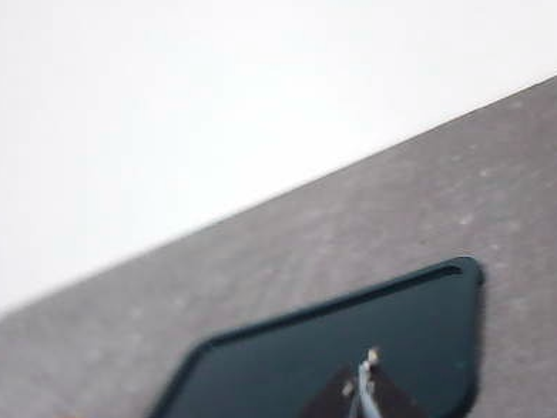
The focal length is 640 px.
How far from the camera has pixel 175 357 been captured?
0.59m

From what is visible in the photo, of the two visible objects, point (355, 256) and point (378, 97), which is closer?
point (355, 256)

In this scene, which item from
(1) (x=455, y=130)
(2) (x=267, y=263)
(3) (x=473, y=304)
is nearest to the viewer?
(3) (x=473, y=304)

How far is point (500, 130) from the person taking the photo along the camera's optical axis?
649mm

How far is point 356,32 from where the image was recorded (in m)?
0.75

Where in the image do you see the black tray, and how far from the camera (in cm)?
(306, 373), 43.2 cm

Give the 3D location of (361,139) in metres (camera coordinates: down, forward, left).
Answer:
(-0.088, 0.804, -0.103)

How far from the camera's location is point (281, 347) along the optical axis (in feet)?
1.59

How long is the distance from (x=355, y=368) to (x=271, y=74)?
48.1cm

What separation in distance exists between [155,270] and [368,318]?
0.47 meters

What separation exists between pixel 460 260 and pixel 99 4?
0.58m

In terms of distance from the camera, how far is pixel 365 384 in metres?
0.11

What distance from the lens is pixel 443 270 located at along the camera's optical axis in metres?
0.45

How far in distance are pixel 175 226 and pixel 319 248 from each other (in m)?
0.36

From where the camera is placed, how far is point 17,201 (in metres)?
0.99

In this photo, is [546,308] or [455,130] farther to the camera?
[455,130]

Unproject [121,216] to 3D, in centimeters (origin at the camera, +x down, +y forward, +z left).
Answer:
(1.2, 95.7, 22.1)

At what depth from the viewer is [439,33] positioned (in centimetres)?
72.4
